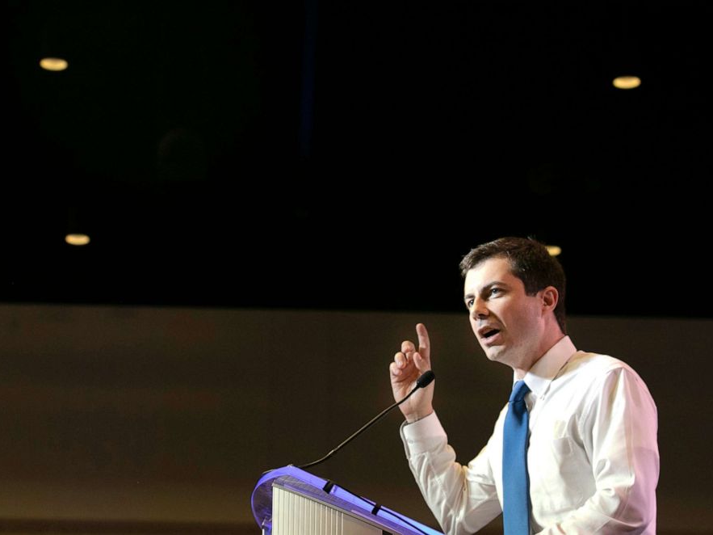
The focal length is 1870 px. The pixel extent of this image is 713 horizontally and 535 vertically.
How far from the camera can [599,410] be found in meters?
2.99

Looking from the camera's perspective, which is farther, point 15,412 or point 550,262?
point 15,412

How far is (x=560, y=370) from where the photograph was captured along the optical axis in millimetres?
3353

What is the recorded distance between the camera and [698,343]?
6.91 meters

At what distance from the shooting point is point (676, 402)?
22.5ft

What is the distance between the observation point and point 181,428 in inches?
267

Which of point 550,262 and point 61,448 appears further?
point 61,448

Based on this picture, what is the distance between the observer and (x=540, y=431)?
129 inches

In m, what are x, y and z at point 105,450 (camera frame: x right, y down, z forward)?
(-0.90, 0.66, 6.73)

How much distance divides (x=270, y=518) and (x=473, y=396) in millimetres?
3696

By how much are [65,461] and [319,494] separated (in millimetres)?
4102

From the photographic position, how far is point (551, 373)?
3353 mm

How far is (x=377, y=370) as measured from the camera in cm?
685

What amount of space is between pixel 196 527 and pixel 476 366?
3.81 feet

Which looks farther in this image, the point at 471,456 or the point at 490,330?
the point at 471,456

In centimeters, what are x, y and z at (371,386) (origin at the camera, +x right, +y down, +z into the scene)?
(5, 44, 685)

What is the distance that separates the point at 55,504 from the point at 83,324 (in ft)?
2.15

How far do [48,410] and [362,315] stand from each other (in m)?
1.19

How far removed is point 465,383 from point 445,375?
8 cm

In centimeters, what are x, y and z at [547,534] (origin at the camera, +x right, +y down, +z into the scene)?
(28, 39, 274)

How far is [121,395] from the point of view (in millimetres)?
6742
